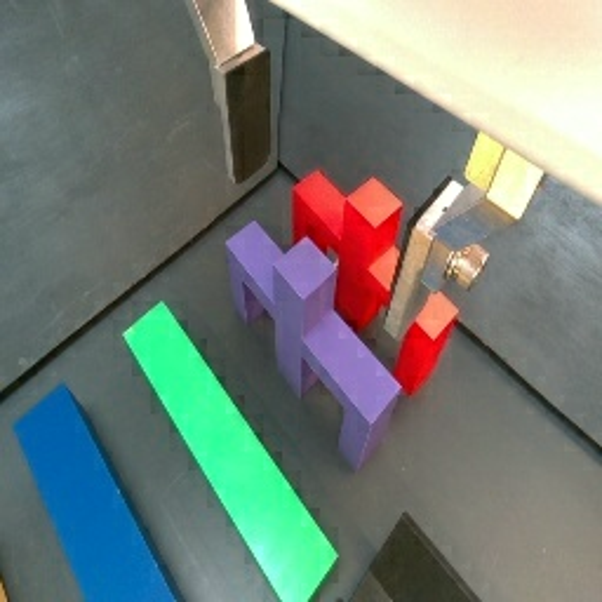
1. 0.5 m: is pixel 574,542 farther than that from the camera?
Nope.
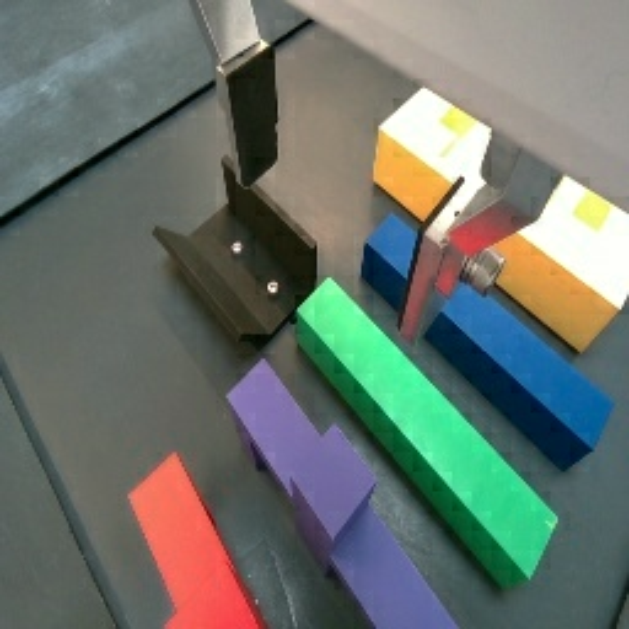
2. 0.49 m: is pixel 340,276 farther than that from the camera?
Nope.
